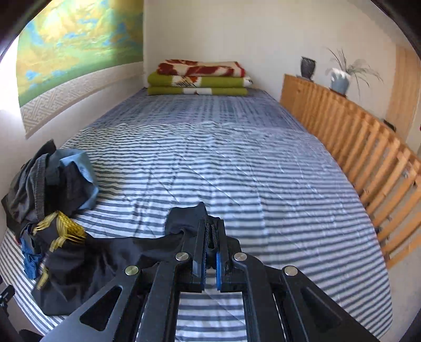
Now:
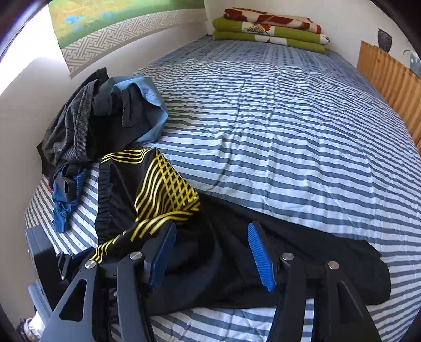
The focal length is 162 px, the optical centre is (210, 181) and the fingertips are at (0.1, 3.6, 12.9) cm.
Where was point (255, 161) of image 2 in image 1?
[157, 220]
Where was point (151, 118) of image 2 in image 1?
[87, 191]
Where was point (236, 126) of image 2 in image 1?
[146, 193]
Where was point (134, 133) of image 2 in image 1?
[76, 203]
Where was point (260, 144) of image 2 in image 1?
[161, 206]
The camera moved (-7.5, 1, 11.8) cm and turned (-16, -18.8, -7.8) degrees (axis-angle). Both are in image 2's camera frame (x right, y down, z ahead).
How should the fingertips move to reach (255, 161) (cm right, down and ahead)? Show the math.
In image 1: (157, 220)
Lens distortion: too large to triangulate
Depth ~ 25.0 cm
Right of the camera ~ 7.1 cm
Down from the camera ~ -3.2 cm
Offset = (right, down, depth) - fingertips = (7.1, -3.2, 25.0) - (0.1, 3.6, 12.9) = (7.0, -6.8, 12.1) cm
Between the fingers? no
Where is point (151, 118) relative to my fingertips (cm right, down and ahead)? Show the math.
In image 1: (87, 191)
Lens distortion: too large to triangulate
Depth ~ 29.5 cm
Right of the camera ~ -11.9 cm
Down from the camera ~ -12.7 cm
Offset = (right, down, depth) - fingertips = (-11.9, -12.7, 29.5) - (0.1, 3.6, 12.9) = (-12.0, -16.3, 16.6) cm
Between the fingers? no
